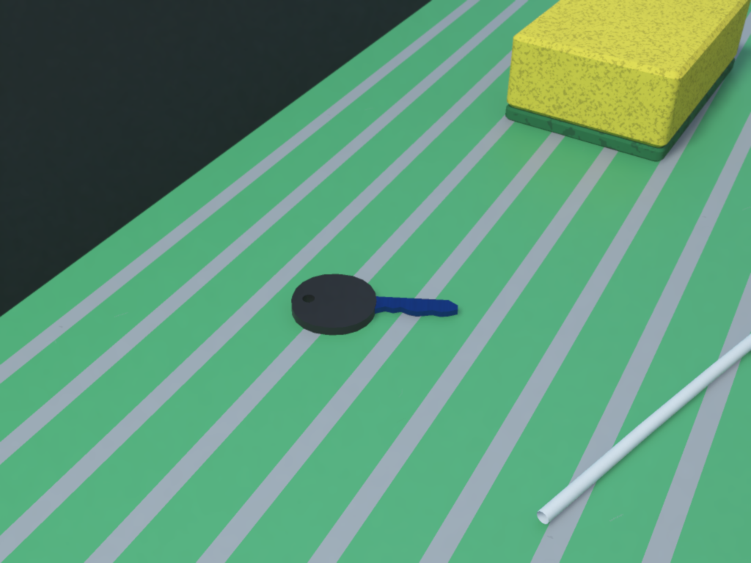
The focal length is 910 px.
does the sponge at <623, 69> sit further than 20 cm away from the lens yes
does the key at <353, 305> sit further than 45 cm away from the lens no
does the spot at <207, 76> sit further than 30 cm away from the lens yes
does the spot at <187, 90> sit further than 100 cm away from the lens no
